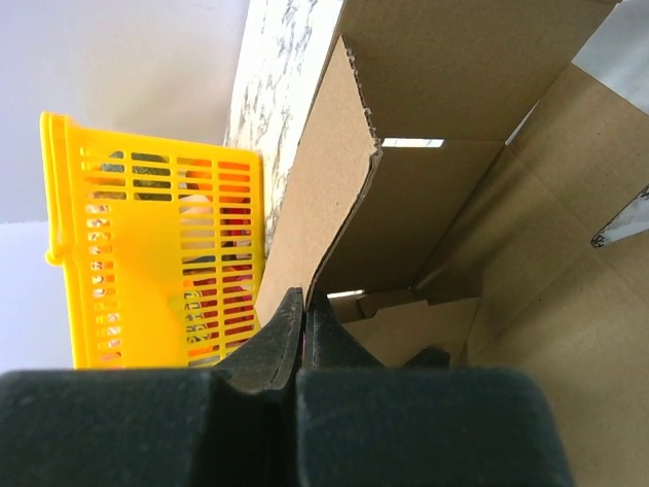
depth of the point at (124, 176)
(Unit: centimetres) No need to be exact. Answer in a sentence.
The camera is separated from the point at (124, 176) by 46 centimeters.
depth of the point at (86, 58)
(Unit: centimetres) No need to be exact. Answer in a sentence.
The camera is separated from the point at (86, 58) by 57 centimeters.
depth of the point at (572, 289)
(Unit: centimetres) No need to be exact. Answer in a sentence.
The camera is separated from the point at (572, 289) by 16 centimeters.
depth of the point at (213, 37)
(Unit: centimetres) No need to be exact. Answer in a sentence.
The camera is separated from the point at (213, 37) by 60 centimeters.
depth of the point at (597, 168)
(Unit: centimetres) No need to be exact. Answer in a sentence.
The camera is separated from the point at (597, 168) by 15 centimeters.
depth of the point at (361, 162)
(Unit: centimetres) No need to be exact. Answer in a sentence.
The camera is separated from the point at (361, 162) by 9 centimeters.
